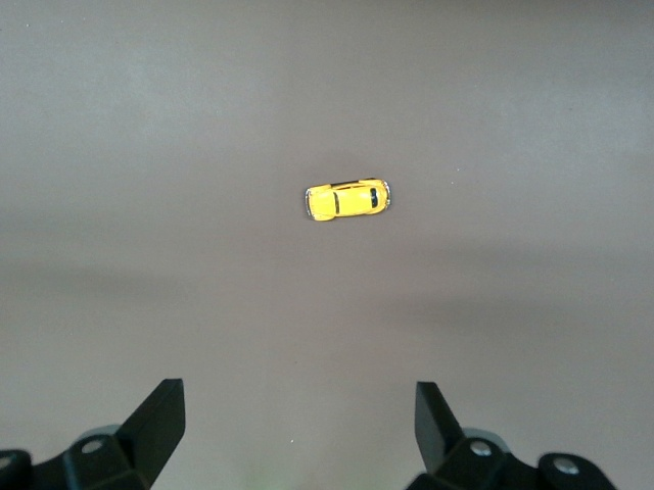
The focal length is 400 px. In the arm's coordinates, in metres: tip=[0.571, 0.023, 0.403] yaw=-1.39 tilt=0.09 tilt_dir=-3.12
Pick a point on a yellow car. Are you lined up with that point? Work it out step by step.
Yellow car: pixel (366, 196)
Going straight down, the gripper lands at: (322, 230)
Error right in the image: about 0.058 m
Error up in the image: about 0.049 m
Image right, in the arm's axes = (cos(yaw), sin(yaw)) = (cos(-1.39), sin(-1.39)) = (0.180, -0.984)
Image up, in the arm's axes = (-sin(yaw), cos(yaw)) = (0.984, 0.180)
Move = error right * image right + error up * image up = 0.058 * (0.180, -0.984) + 0.049 * (0.984, 0.180) = (0.059, -0.048) m
New position = tip + move = (0.571, 0.023) + (0.059, -0.048) = (0.630, -0.025) m
Distance to move = sqrt(0.059^2 + (-0.048)^2) = 0.076 m
Lined up (within 0.02 m)? 0.076 >= 0.02, so no
